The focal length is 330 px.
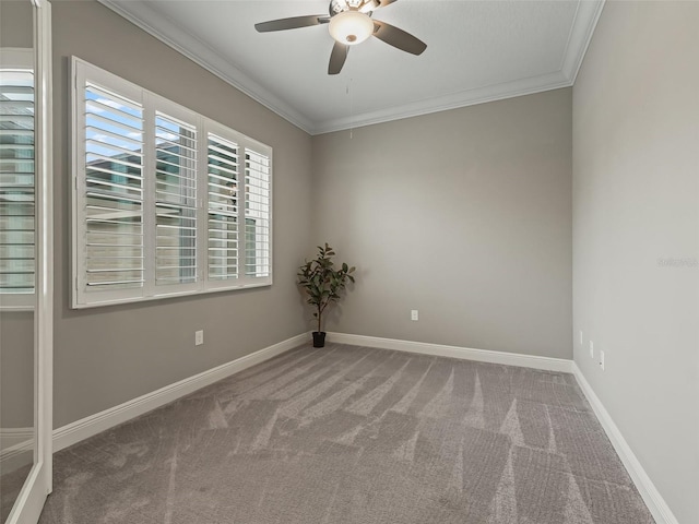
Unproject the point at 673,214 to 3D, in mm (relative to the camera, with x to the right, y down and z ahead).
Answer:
(1294, -190, 1307)

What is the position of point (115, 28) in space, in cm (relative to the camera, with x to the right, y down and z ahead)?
(-157, -156, 219)

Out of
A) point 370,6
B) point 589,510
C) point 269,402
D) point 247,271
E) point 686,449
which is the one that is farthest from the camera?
point 247,271

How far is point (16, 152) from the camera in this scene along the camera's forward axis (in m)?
1.25

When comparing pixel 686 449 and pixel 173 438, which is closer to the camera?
pixel 686 449

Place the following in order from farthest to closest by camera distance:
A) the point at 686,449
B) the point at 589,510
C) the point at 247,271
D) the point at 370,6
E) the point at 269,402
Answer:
the point at 247,271 → the point at 269,402 → the point at 370,6 → the point at 589,510 → the point at 686,449

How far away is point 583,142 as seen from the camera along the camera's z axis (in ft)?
8.93

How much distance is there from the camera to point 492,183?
11.4 feet

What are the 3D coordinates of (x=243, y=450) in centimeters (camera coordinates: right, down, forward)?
(-62, 110, 190)

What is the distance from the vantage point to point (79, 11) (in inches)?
78.7

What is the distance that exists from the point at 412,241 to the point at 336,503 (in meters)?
2.86

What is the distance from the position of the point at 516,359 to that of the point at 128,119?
13.0ft

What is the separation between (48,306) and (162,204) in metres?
1.15

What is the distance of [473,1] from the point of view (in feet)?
7.36

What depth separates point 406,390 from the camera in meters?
2.79

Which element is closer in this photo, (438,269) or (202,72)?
(202,72)

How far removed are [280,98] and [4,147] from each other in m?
2.91

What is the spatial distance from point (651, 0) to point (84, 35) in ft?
10.1

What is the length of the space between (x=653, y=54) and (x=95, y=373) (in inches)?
137

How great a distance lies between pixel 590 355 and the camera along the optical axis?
8.32 feet

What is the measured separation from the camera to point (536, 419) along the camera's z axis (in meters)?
2.28

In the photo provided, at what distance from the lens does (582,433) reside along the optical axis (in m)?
2.08

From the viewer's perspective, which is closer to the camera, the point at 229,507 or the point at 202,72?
the point at 229,507
